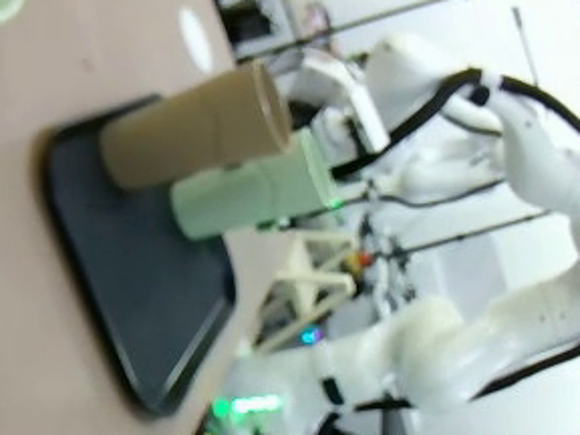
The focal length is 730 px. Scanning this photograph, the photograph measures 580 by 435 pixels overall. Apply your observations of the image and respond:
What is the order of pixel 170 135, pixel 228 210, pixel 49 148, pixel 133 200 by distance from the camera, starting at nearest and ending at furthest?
pixel 49 148 < pixel 170 135 < pixel 133 200 < pixel 228 210

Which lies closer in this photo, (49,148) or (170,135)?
(49,148)

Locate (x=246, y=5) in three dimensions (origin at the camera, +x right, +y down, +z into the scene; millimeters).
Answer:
(-175, -920, 3083)

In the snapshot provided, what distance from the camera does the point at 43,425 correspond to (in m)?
0.45

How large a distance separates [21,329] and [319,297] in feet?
6.62

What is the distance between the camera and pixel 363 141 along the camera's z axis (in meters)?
0.84

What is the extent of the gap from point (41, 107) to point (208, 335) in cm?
31.1

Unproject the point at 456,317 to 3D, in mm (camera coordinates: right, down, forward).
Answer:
(256, 148, 1099)

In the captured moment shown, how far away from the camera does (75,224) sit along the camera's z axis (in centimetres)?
56.7

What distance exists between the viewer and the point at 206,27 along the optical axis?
44.97 inches

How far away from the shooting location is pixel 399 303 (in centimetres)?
284.7

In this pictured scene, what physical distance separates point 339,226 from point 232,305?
68.35 inches

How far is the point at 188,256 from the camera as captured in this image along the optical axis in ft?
2.56

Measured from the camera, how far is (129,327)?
60.6 cm

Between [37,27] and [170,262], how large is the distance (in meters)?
0.27

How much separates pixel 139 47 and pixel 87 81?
17.1 centimetres

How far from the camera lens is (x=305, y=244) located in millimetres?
2471

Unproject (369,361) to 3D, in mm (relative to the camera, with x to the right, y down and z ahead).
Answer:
(124, 220, 1112)

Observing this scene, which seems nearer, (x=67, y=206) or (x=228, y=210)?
(x=67, y=206)

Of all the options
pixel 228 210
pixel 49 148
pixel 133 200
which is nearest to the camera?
pixel 49 148

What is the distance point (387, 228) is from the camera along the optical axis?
3114 mm

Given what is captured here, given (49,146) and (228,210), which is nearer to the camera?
(49,146)

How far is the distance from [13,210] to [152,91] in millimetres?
362
